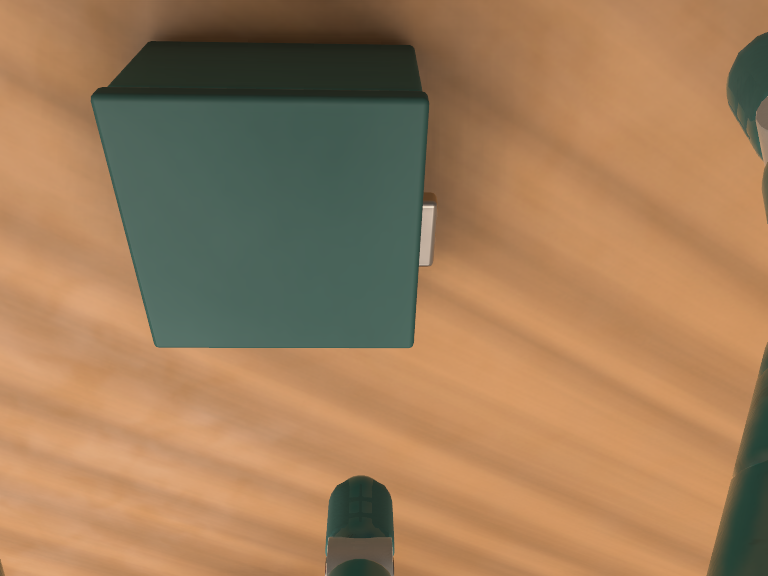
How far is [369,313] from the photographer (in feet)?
0.719

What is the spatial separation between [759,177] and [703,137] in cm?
3.2

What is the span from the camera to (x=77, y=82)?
224 millimetres

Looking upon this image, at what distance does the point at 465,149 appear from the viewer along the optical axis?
24.2 centimetres

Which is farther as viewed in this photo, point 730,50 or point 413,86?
point 730,50

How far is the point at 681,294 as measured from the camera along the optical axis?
0.938ft

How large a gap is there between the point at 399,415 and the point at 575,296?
108mm

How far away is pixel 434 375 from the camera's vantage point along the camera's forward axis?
0.313m

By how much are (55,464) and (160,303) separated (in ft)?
0.627

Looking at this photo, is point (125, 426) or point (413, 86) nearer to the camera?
point (413, 86)

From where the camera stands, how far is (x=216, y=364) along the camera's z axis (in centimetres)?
30.6

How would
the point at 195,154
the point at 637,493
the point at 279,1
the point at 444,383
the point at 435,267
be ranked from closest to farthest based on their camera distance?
1. the point at 195,154
2. the point at 279,1
3. the point at 435,267
4. the point at 444,383
5. the point at 637,493

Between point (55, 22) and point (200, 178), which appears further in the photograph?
point (55, 22)

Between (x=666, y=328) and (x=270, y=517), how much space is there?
24.5 centimetres

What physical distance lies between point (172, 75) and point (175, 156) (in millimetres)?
25

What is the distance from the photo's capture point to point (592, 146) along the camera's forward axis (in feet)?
0.795

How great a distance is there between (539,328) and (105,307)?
0.195 meters

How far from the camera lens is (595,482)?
1.205 feet

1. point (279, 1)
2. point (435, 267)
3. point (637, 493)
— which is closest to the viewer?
point (279, 1)

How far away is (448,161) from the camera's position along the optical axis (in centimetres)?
24.5

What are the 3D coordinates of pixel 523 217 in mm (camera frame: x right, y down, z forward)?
(56, -28, 260)

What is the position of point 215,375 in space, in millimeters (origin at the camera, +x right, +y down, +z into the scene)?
(-81, 42, 310)

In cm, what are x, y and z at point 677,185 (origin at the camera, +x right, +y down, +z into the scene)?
(11.5, -4.0, 25.3)
